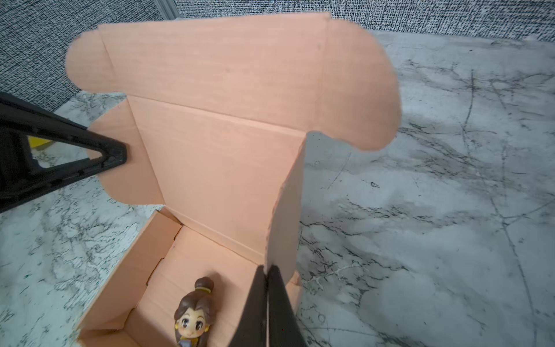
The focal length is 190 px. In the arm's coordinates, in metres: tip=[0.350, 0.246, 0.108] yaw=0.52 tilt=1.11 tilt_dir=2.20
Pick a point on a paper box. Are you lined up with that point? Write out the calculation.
Paper box: pixel (230, 86)
Spot straight below the gripper: (293, 297)
Error right in the image ≈ -0.009 m
Error up in the image ≈ 0.071 m
Image right, in the arm's axes = (cos(yaw), sin(yaw)) = (cos(0.52), sin(0.52)) = (0.868, 0.497)
Image up, in the arm's axes = (-sin(yaw), cos(yaw)) = (-0.497, 0.868)
Move = error right × image right + error up × image up = -0.009 × (0.868, 0.497) + 0.071 × (-0.497, 0.868) = (-0.043, 0.057) m
Goal = tip + move = (0.350, 0.246) + (-0.043, 0.057) = (0.307, 0.303) m
Length of the move = √((-0.043)² + 0.057²) = 0.071 m
Lined up (within 0.02 m)? 0.071 ≥ 0.02, so no
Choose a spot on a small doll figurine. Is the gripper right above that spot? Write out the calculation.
Small doll figurine: pixel (195, 312)
Spot straight below the gripper: (293, 297)
Error right in the image ≈ -0.067 m
Error up in the image ≈ -0.011 m
Image right, in the arm's axes = (cos(yaw), sin(yaw)) = (cos(0.52), sin(0.52)) = (0.868, 0.497)
Image up, in the arm's axes = (-sin(yaw), cos(yaw)) = (-0.497, 0.868)
Move = error right × image right + error up × image up = -0.067 × (0.868, 0.497) + (-0.011) × (-0.497, 0.868) = (-0.053, -0.043) m
Goal = tip + move = (0.350, 0.246) + (-0.053, -0.043) = (0.297, 0.203) m
Length of the move = √((-0.053)² + (-0.043)²) = 0.068 m
Lined up (within 0.02 m)? 0.068 ≥ 0.02, so no
